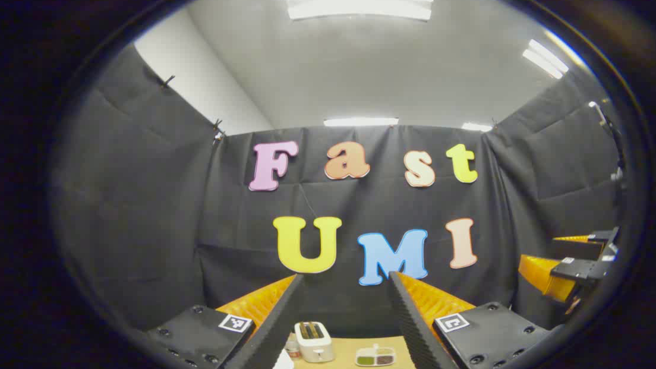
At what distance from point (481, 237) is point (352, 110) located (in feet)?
8.858

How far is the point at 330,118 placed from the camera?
9.826ft

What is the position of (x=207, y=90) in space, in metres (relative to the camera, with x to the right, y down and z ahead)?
(-1.436, -1.240, 1.596)

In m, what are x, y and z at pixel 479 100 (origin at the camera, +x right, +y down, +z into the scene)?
(2.222, -1.492, 1.899)

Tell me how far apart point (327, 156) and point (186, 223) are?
30.29 inches

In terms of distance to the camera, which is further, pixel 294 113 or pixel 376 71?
pixel 294 113

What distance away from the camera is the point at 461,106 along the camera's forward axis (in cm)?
215.8

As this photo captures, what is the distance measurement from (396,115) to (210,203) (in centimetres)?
290.3

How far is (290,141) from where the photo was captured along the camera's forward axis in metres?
0.836

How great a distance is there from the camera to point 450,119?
8.292 feet

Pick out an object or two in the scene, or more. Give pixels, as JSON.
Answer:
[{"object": "white toaster", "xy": [314, 341]}]

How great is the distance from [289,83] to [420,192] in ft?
7.994

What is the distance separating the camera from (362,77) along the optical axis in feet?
6.753

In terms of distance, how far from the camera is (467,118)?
7.798ft

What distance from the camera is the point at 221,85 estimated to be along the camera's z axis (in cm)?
182.0

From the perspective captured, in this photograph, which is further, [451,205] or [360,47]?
[360,47]

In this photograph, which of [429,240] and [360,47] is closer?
[429,240]

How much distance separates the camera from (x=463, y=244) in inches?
23.87
